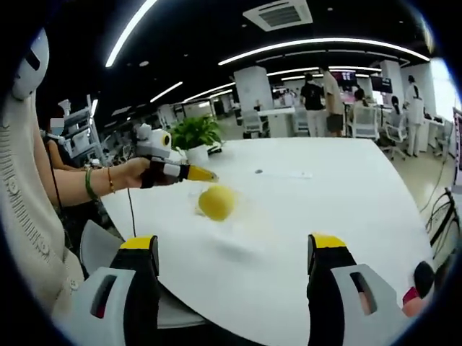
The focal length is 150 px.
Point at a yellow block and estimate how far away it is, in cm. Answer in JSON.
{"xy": [216, 202], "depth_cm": 30.3}
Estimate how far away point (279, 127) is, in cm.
318.9
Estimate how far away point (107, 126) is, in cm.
426.1
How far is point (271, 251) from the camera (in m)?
0.319
